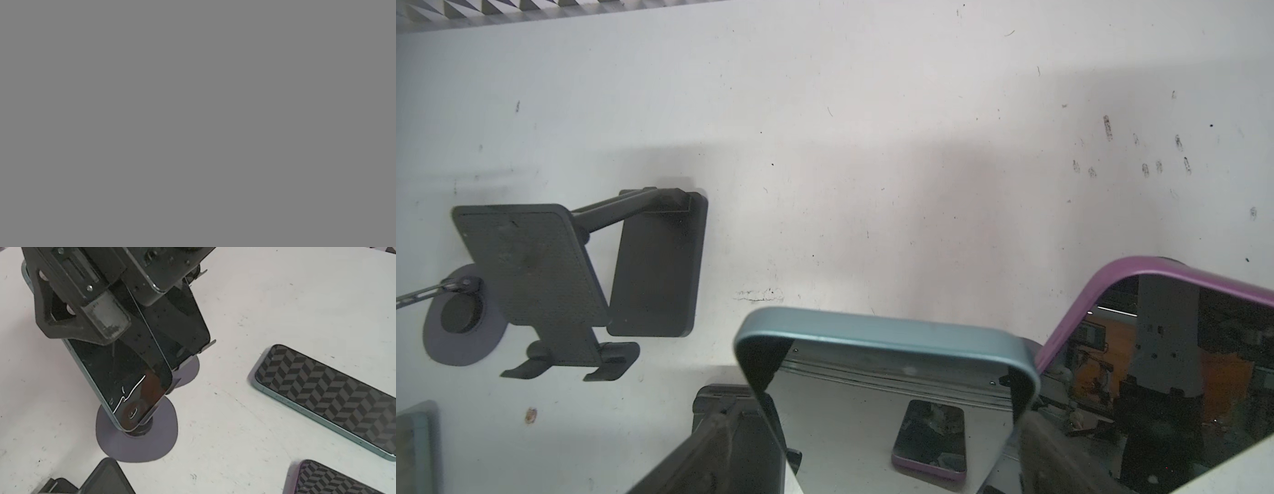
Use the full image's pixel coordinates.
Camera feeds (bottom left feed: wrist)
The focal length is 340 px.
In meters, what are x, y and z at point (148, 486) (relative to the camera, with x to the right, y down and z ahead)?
(-0.046, 0.096, 0.307)

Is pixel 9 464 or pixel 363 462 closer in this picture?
pixel 9 464

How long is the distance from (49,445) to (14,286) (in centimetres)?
27.7

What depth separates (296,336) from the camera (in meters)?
0.458

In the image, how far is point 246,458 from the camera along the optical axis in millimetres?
339

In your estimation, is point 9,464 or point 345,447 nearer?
point 9,464

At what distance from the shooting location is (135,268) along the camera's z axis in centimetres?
15.1

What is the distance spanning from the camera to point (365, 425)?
375 millimetres

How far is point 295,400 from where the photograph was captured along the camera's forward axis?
1.257ft

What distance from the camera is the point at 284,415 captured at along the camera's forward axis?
37.8cm

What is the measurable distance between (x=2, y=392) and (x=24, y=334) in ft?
0.298

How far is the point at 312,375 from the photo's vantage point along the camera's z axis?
406 millimetres

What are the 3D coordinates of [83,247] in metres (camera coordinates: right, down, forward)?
(-0.055, -0.056, 0.156)

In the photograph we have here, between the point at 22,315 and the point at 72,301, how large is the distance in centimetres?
32.3

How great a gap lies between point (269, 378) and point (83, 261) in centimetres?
27.8

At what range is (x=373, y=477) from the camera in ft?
1.142

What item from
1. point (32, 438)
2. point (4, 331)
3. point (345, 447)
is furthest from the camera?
point (4, 331)
